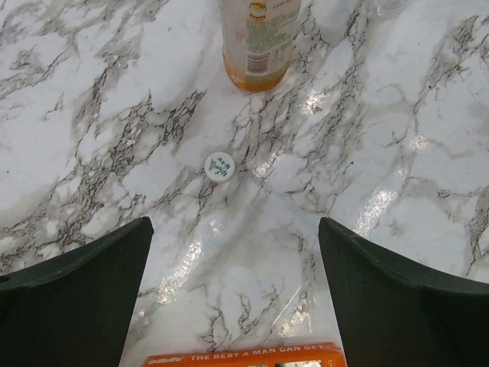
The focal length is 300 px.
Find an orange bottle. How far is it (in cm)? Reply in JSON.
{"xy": [258, 28], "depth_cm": 20.4}
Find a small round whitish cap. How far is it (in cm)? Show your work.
Location: (219, 164)
Endpoints: (220, 152), (220, 182)
Apparent size = 182 - 152 = 30 px
True size ~ 2.9 cm
Depth = focal length * true size / apparent size = 300 * 2.9 / 30 = 29.0 cm
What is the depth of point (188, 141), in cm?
30.3
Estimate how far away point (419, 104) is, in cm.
31.0
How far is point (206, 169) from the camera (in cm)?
28.8
